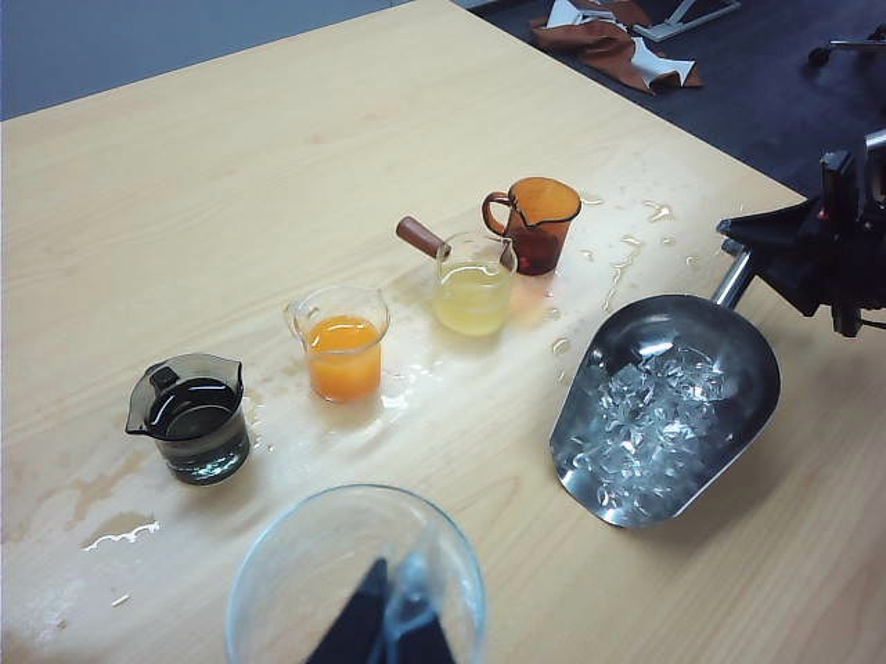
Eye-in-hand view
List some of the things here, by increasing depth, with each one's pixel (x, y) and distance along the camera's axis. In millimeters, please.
- clear glass bowl: [299, 574], 356 mm
- gray glass pitcher: [190, 404], 361 mm
- orange juice glass pitcher: [341, 329], 423 mm
- orange juice glass pitcher: [543, 209], 518 mm
- brown and white cloth: [597, 32], 2314 mm

